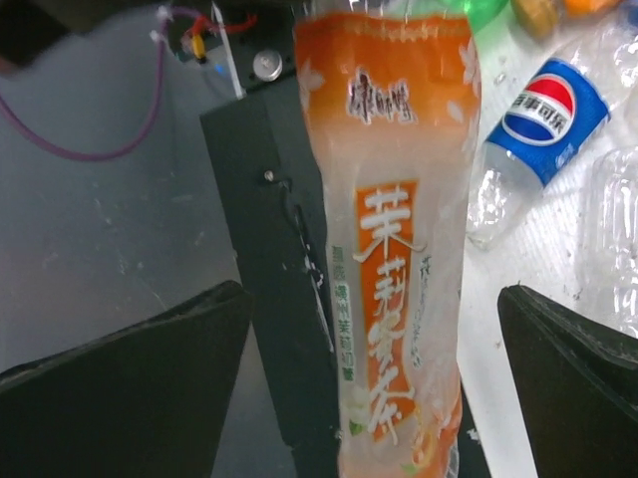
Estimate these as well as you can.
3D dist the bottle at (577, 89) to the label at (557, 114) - 2.3 cm
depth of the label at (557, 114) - 30.0 cm
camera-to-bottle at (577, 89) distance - 30.1 cm
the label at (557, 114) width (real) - 7.4 cm
